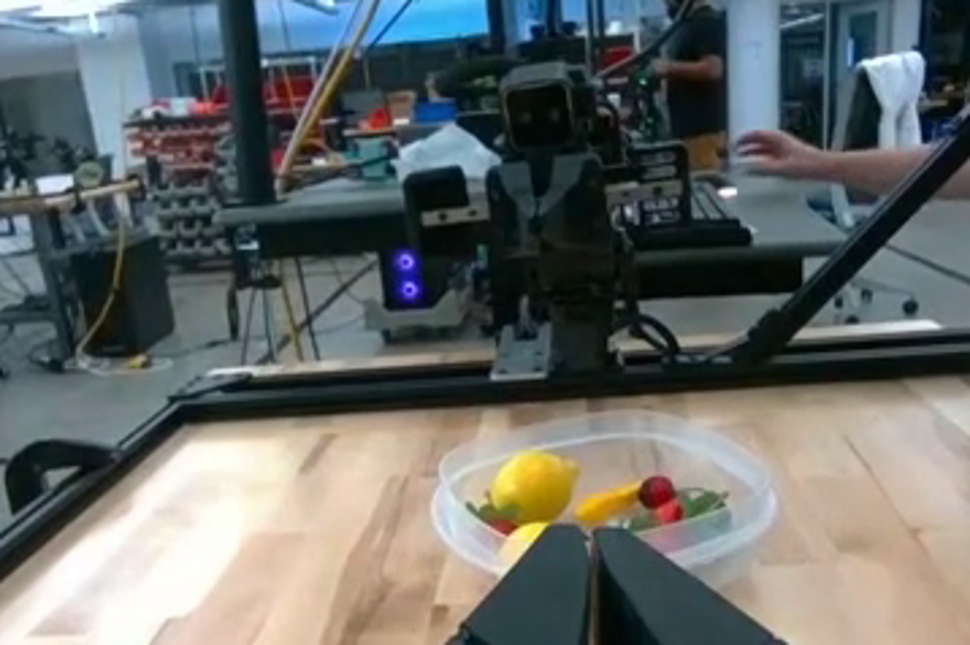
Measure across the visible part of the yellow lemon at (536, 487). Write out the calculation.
True size ≈ 4.0 cm
Opposite edges: (497, 477), (570, 497)
Apparent size = sqrt((570 - 497)^2 + (497 - 477)^2) = 76 px
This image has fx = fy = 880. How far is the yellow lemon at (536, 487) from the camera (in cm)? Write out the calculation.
Depth = focal length * true size / apparent size = 880 * 4.0 / 76 = 46.3 cm
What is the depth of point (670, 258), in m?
0.981
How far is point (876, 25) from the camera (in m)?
4.000
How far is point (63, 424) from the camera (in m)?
3.348
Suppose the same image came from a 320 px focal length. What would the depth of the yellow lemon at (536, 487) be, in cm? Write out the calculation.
Depth = focal length * true size / apparent size = 320 * 4.0 / 76 = 16.8 cm
